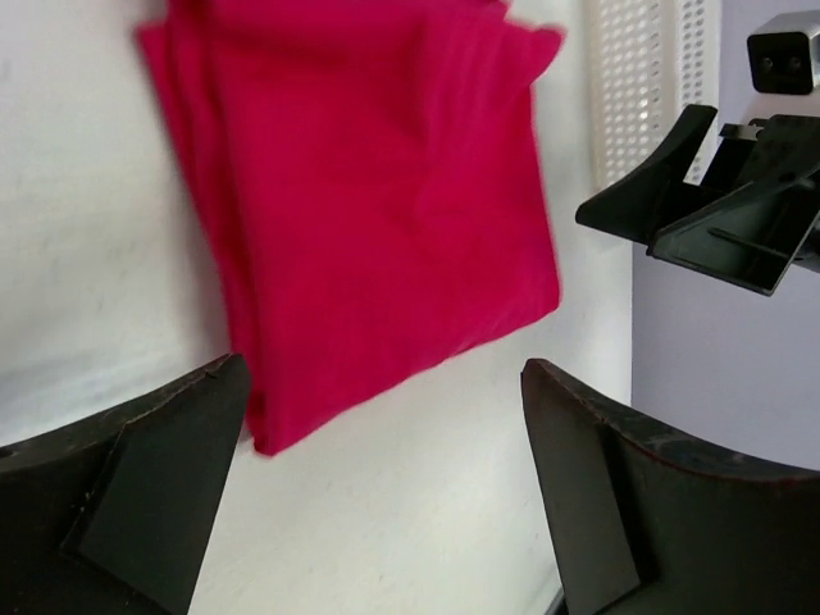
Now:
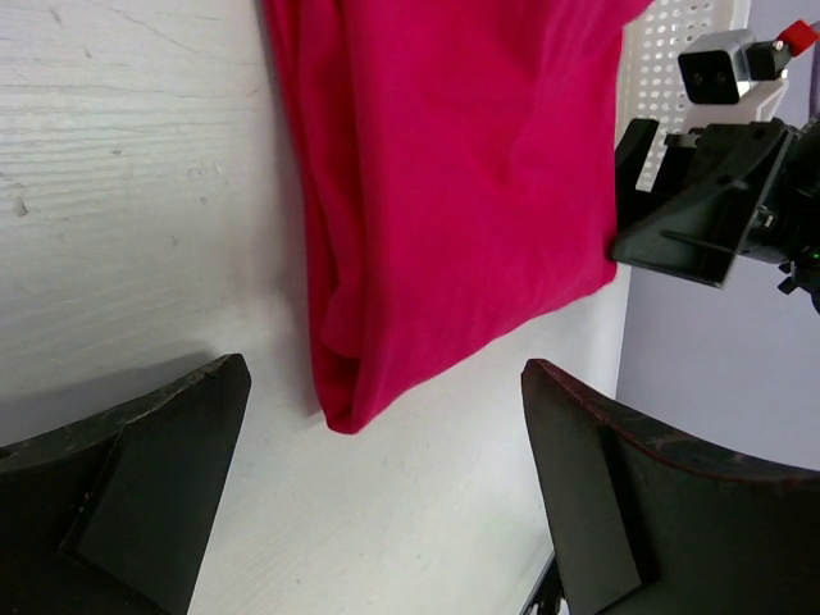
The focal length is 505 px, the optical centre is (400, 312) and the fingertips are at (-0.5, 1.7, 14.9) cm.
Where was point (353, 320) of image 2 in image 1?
[255, 362]
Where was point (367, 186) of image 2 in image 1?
[251, 253]
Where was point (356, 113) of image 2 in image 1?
[238, 197]
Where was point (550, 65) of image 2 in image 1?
[445, 129]
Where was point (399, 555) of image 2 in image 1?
[356, 574]
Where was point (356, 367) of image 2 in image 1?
[263, 400]
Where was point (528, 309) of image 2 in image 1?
[451, 344]
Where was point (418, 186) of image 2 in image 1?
[304, 248]
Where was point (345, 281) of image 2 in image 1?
[243, 331]
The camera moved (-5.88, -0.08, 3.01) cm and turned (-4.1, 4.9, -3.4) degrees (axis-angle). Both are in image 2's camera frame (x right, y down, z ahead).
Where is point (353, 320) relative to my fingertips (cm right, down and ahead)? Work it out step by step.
Same point in image 1: (255, 362)
Lens distortion: small
Without the rotation = (255, 362) rotated by (4.1, -4.9, 3.4) degrees = (206, 316)
Shift in x = 206 − 353 = -147 px
Pixels from centre = 206 − 400 = -194 px
Depth = (focal length × move right − pixels from centre × move ahead) ÷ shift = (505 × (-5.88) − (-194) × 3.01) ÷ (-147) = (-2969.4 − (-583.94)) ÷ (-147) = -2385.46 ÷ (-147) = 16.2 cm
Right of the camera = (x − centre x) × depth ÷ focal length = (353 − 400) × 16.2 ÷ 505 = -1.5 cm
Down from the camera = (y − centre y) × depth ÷ focal length = (320 − 312) × 16.2 ÷ 505 = 0.3 cm
Offset = (right, down, depth) − fingertips = (-1.5, 0.3, 16.2) − (-0.5, 1.7, 14.9) = (-1.0, -1.4, 1.3) cm
Between the fingers? no
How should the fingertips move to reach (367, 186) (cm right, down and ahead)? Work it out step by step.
Same point in image 1: (251, 253)
Lens distortion: small
Without the rotation = (251, 253) rotated by (4.1, -4.9, 3.4) degrees = (206, 203)
Shift in x = 206 − 367 = -161 px
Pixels from centre = 206 − 400 = -194 px
Depth = (focal length × move right − pixels from centre × move ahead) ÷ shift = (505 × (-5.88) − (-194) × 3.01) ÷ (-161) = (-2969.4 − (-583.94)) ÷ (-161) = -2385.46 ÷ (-161) = 14.8 cm
Right of the camera = (x − centre x) × depth ÷ focal length = (367 − 400) × 14.8 ÷ 505 = -1.0 cm
Down from the camera = (y − centre y) × depth ÷ focal length = (186 − 312) × 14.8 ÷ 505 = -3.7 cm
Offset = (right, down, depth) − fingertips = (-1.0, -3.7, 14.8) − (-0.5, 1.7, 14.9) = (-0.5, -5.4, -0.1) cm
Between the fingers? no
